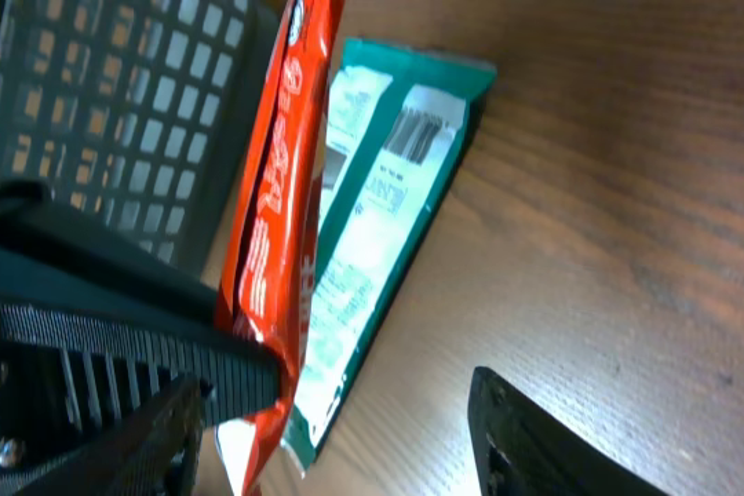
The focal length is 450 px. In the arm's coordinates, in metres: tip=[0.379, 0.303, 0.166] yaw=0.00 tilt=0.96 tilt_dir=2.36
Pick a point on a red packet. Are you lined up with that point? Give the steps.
Red packet: pixel (266, 288)
Spot straight below the gripper: (326, 409)
Offset right in the image ≈ -0.010 m
Offset up in the image ≈ 0.025 m
Image right, in the arm's axes = (cos(yaw), sin(yaw)) = (cos(0.00), sin(0.00)) = (1.000, 0.000)
Image up, in the arm's axes = (-sin(yaw), cos(yaw)) = (0.000, 1.000)
Move = offset right * image right + offset up * image up = -0.010 * (1.000, 0.000) + 0.025 * (0.000, 1.000) = (-0.010, 0.025) m
New position = tip + move = (0.379, 0.303) + (-0.010, 0.025) = (0.369, 0.328) m
Distance to move = sqrt((-0.010)^2 + 0.025^2) = 0.027 m
Lined up (within 0.02 m)? 0.027 >= 0.02, so no
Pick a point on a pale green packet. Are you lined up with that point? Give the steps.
Pale green packet: pixel (407, 95)
Spot straight below the gripper: (326, 409)
Offset right in the image ≈ -0.084 m, ignoring height (the point only appears right of the landing spot because of the viewpoint)
Offset up in the image ≈ 0.167 m
Image right, in the arm's axes = (cos(yaw), sin(yaw)) = (cos(0.00), sin(0.00)) = (1.000, 0.000)
Image up, in the arm's axes = (-sin(yaw), cos(yaw)) = (0.000, 1.000)
Move = offset right * image right + offset up * image up = -0.084 * (1.000, 0.000) + 0.167 * (0.000, 1.000) = (-0.084, 0.167) m
New position = tip + move = (0.379, 0.303) + (-0.084, 0.167) = (0.295, 0.470) m
Distance to move = sqrt((-0.084)^2 + 0.167^2) = 0.187 m
Lined up (within 0.02 m)? 0.187 >= 0.02, so no
